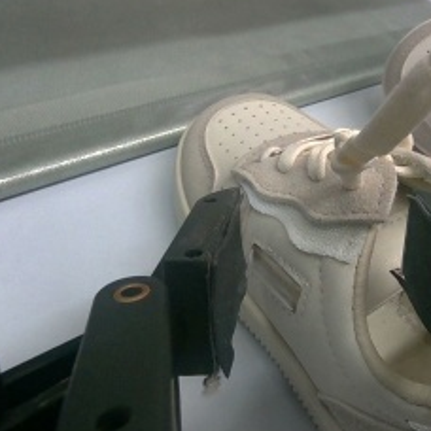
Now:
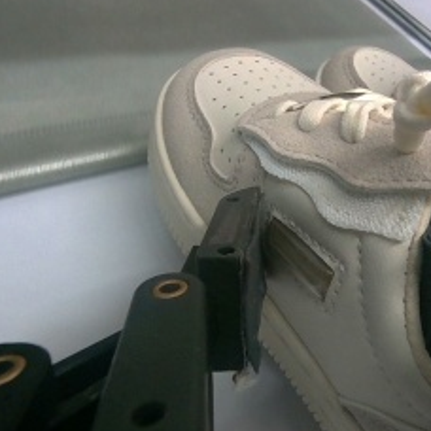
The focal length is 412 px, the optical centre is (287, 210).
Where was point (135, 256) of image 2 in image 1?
hidden
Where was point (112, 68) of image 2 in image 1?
[196, 49]
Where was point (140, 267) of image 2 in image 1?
hidden
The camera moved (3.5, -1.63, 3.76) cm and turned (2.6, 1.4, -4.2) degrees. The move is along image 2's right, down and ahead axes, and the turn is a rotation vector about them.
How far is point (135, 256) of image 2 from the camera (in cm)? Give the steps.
Match in image 1: hidden, so can't triangulate
Depth by eye ≈ 14.8 cm
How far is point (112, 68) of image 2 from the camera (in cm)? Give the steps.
Match in image 1: (196, 49)
Lens distortion: small
Without the rotation = (196, 49) rotated by (-2.6, -1.4, 4.2) degrees = (198, 63)
Disparity in x = 198 − 112 = 86 px
Pixels from centre = 198 − 287 = -89 px
Depth = (focal length × move right − pixels from centre × move ahead) ÷ disparity = (412 × 3.5 − (-89) × 3.76) ÷ 86 = (1442 − (-334.64)) ÷ 86 = 1776.64 ÷ 86 = 20.7 cm
